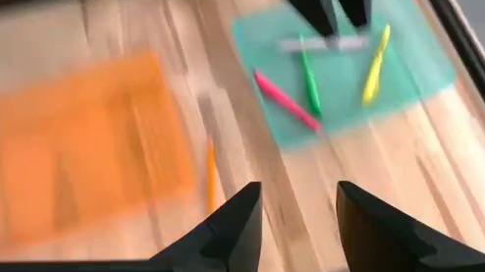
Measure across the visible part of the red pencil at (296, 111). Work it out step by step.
Real size ≈ 12.5 cm
Opposite edges: (254, 76), (320, 131)
Size in the image = √((320 - 254)² + (131 - 76)²) = 86 px
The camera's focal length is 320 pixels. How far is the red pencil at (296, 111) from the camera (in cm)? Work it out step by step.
Depth = focal length · real size / size in the image = 320 · 12.5 / 86 = 46.5 cm
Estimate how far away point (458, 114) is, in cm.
47.7
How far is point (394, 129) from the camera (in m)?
0.464
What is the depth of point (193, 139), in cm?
44.1
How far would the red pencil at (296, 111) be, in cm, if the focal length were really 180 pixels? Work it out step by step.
Depth = focal length · real size / size in the image = 180 · 12.5 / 86 = 26.2 cm
